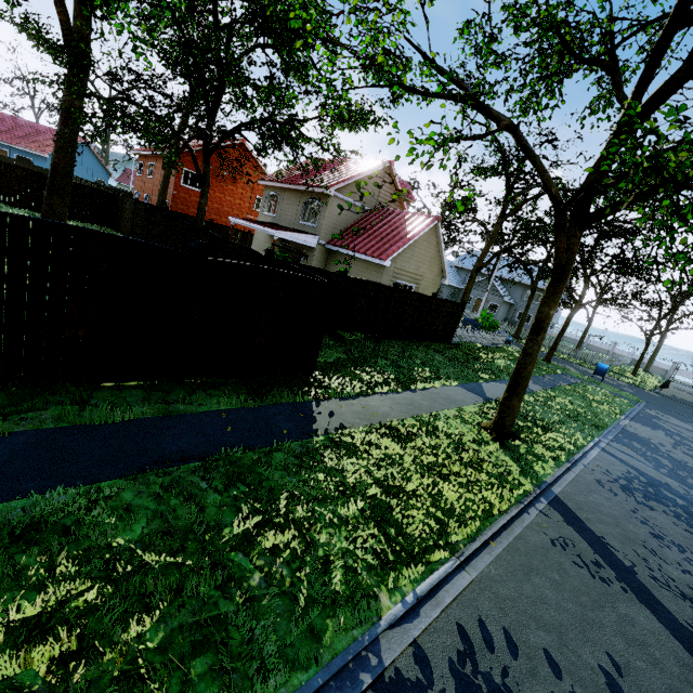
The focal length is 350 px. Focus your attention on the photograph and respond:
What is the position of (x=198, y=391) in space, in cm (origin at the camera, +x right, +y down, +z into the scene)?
(-276, 84, 647)

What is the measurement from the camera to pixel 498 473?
272 inches

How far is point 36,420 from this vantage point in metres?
4.55

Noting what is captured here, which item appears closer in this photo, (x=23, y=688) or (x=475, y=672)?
(x=23, y=688)

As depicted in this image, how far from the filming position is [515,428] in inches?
384

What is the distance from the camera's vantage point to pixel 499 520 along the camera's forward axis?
18.4 feet

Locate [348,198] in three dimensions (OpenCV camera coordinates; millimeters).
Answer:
(103, -9384, 22000)

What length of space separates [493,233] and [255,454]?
1958cm

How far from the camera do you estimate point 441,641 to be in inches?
137

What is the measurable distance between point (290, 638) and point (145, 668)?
1127mm

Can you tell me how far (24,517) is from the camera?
3.30 metres

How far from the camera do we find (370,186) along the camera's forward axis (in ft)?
75.3

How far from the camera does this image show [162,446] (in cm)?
479

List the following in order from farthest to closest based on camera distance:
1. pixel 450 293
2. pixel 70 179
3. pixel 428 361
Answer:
pixel 450 293
pixel 70 179
pixel 428 361

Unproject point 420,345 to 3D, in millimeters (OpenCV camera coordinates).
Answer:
(3495, -26, 16328)

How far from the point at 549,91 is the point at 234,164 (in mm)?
30091

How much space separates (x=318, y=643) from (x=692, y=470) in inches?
555

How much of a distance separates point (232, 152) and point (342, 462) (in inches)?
1337

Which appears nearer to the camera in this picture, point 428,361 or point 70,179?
point 428,361

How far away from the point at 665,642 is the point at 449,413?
5.51m

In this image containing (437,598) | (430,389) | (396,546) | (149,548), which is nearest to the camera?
(149,548)

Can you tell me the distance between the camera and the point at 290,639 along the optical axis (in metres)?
3.09
